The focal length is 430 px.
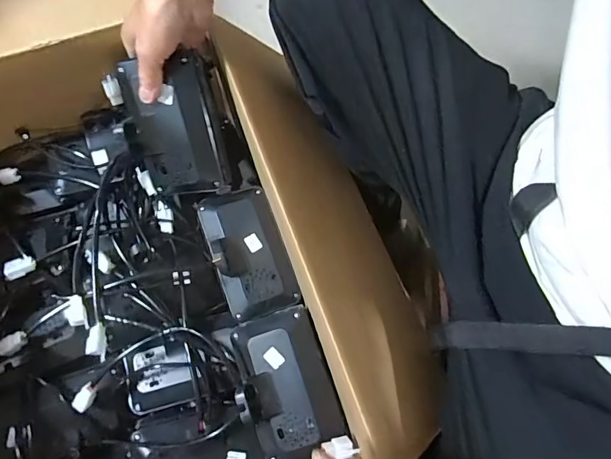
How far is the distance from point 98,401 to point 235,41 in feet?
1.512

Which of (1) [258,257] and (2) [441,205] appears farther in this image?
(1) [258,257]

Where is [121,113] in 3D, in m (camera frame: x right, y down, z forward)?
(-0.255, -0.161, 0.596)

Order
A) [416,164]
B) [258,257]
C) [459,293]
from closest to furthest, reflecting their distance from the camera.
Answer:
[459,293], [416,164], [258,257]

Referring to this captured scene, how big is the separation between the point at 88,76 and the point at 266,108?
0.727 feet

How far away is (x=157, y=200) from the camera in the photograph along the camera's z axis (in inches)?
22.24

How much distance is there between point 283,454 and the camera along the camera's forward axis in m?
0.478

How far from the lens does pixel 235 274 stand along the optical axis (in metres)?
0.522

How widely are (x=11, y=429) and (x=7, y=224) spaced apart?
0.264 meters

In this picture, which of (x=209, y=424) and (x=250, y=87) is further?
(x=250, y=87)

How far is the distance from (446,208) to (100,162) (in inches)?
17.54

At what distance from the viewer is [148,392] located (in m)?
0.520

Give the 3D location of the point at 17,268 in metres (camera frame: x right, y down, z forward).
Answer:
(-0.344, 0.047, 0.512)

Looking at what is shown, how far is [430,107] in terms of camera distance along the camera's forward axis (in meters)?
0.483

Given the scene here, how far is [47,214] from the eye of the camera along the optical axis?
0.595m

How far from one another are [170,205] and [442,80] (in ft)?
1.205

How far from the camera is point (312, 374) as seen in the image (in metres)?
0.703

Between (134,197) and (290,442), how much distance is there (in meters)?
0.360

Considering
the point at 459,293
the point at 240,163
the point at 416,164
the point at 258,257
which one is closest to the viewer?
the point at 459,293

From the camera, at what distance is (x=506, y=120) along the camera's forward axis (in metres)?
0.486

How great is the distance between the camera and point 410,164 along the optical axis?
1.592ft

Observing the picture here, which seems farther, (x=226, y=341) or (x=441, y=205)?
(x=226, y=341)

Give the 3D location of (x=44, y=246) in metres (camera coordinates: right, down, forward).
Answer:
(-0.339, 0.022, 0.557)
